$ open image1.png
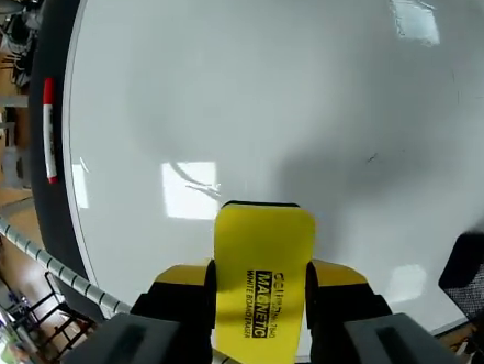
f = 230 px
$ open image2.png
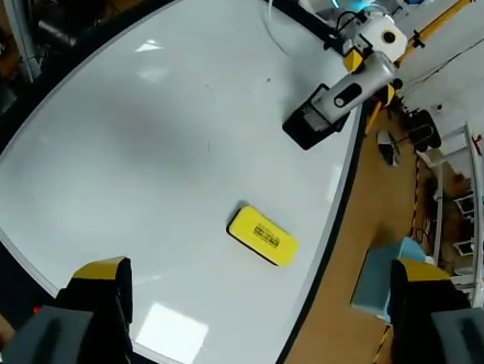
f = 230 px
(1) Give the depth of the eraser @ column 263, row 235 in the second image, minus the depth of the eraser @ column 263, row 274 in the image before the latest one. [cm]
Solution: 24.4 cm
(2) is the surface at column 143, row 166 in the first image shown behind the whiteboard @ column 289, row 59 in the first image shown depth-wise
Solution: yep
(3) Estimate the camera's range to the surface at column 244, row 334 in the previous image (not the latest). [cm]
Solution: about 10.2 cm
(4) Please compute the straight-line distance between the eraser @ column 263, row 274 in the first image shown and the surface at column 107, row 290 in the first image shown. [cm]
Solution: about 28.1 cm
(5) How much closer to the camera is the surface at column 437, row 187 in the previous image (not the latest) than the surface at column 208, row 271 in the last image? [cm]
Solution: 16.0 cm
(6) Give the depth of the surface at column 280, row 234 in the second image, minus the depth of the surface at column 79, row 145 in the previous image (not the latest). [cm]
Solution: 13.2 cm
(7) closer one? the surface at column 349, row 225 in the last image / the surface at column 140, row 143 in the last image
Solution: the surface at column 140, row 143 in the last image
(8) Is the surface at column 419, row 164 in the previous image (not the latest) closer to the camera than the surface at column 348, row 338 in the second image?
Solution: yep
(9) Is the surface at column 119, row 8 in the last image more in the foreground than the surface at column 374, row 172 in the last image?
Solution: yep
